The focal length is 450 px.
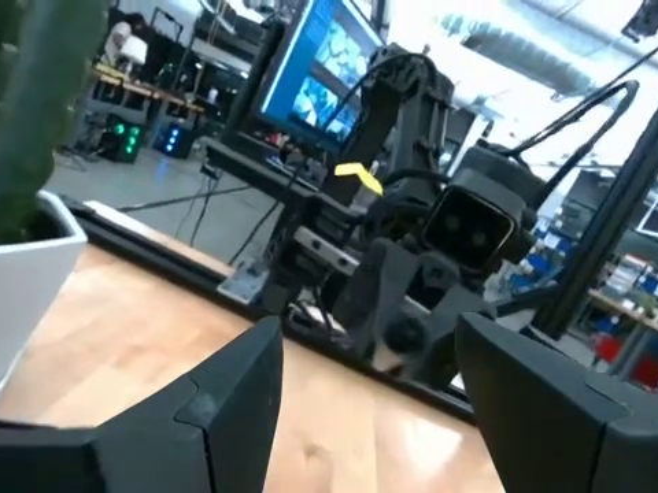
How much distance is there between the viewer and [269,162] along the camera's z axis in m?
1.31

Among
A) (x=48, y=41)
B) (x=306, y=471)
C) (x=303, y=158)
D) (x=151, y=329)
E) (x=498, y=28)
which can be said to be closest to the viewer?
(x=48, y=41)

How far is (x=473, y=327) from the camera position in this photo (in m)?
0.10

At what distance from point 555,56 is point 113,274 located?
5.04 m

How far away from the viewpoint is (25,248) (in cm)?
25.5

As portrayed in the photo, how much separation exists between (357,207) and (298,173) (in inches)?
28.76

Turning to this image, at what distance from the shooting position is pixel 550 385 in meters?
0.07

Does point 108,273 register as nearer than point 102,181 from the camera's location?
Yes

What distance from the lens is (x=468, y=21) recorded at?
15.406 feet

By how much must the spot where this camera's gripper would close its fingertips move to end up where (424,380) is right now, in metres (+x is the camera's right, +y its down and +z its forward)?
(0.042, 0.053, 0.132)

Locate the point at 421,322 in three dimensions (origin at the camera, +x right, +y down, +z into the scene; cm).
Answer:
(4.6, 3.8, 22.2)

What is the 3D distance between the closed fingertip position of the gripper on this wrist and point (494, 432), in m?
0.04

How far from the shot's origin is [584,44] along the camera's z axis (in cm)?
429.8

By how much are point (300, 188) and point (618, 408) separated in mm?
1193

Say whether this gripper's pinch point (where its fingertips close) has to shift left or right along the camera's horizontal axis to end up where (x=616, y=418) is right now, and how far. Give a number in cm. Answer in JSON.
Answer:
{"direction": "right", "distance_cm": 2.9}

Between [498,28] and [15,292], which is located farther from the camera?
[498,28]

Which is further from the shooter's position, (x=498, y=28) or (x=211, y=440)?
(x=498, y=28)

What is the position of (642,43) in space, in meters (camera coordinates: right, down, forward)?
(2.917, -1.897, 4.134)

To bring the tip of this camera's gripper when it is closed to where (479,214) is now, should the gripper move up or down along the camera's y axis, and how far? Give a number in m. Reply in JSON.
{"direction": "up", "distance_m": 0.039}

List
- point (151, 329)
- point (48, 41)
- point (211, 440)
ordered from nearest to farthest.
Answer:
1. point (211, 440)
2. point (48, 41)
3. point (151, 329)

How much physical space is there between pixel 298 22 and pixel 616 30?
4.33 metres

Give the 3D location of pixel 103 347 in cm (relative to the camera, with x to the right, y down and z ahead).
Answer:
(-22.0, 9.8, 42.8)

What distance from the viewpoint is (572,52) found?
14.376ft

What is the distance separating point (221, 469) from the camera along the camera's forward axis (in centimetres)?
6.3

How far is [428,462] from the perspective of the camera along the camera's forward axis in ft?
1.64

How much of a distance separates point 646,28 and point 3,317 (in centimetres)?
505.7

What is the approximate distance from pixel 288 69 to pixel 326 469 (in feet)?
3.53
